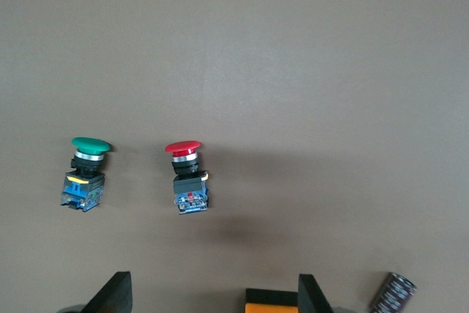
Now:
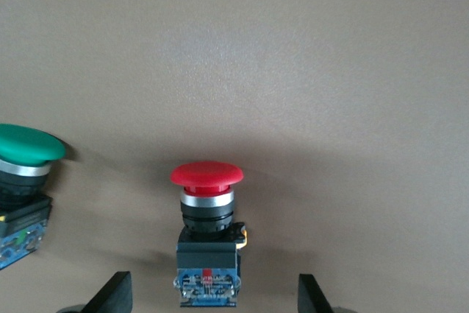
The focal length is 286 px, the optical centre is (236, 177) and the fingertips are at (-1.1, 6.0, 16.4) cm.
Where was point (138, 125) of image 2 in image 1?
[144, 128]
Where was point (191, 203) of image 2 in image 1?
[176, 160]
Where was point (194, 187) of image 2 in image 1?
[176, 152]
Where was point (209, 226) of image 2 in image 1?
[186, 170]
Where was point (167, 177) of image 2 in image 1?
[163, 151]
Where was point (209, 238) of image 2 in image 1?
[188, 177]
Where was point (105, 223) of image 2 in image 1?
[134, 182]
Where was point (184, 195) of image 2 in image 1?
[172, 158]
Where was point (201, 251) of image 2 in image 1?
[185, 183]
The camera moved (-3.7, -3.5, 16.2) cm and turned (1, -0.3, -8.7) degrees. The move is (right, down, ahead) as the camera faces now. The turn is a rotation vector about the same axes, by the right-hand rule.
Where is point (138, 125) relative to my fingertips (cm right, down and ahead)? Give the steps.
Match in image 1: (144, 128)
Lens distortion: small
Corrected for the turn = (144, 128) rotated by (-1, 0.3, 8.7) degrees = (154, 120)
Disparity in x = 154 - 138 = 16 px
Pixels from centre = 154 - 236 = -82 px
Depth = (focal length · move right - pixels from centre · move ahead) / disparity = (286 · (-3.7) - (-82) · 16.2) / 16 = (-1058.2 - (-1328.4)) / 16 = 270.2 / 16 = 16.9 cm
Right of the camera = (x - centre x) · depth / focal length = (138 - 236) · 16.9 / 286 = -5.8 cm
Down from the camera = (y - centre y) · depth / focal length = (125 - 177) · 16.9 / 286 = -3.1 cm
Offset = (right, down, depth) - fingertips = (-5.8, -3.1, 16.9) - (-1.1, 6.0, 16.4) = (-4.7, -9.1, 0.5) cm
Would the fingertips close on that exact spot? no
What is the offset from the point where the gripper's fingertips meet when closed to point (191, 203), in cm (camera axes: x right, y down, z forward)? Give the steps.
Match in image 1: (176, 160)
Lens distortion: small
Corrected for the turn = (176, 160) rotated by (-1, 0.3, 8.7) degrees = (180, 156)
Disparity in y = 156 - 203 = -47 px
Pixels from centre = 156 - 177 = -21 px
Depth = (focal length · move down - pixels from centre · move ahead) / disparity = (286 · (-3.5) - (-21) · 16.2) / (-47) = (-1001 - (-340.2)) / (-47) = -660.8 / (-47) = 14.1 cm
Right of the camera = (x - centre x) · depth / focal length = (191 - 236) · 14.1 / 286 = -2.2 cm
Down from the camera = (y - centre y) · depth / focal length = (203 - 177) · 14.1 / 286 = 1.3 cm
Offset = (right, down, depth) - fingertips = (-2.2, 1.3, 14.1) - (-1.1, 6.0, 16.4) = (-1.1, -4.7, -2.3) cm
Would the fingertips close on that exact spot? no
